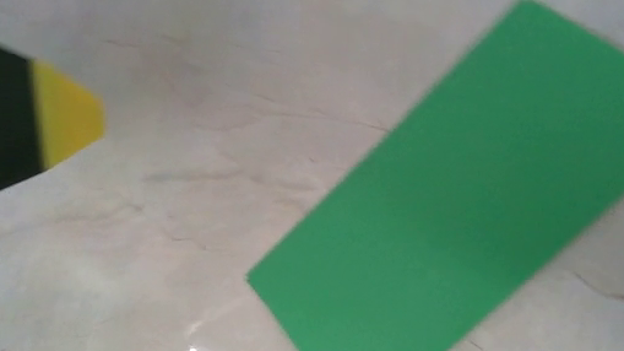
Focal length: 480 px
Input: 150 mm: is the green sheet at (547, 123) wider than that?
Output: No
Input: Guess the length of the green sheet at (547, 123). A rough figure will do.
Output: 0.20 m or so.
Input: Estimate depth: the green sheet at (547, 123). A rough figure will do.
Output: 0.21 m, roughly.
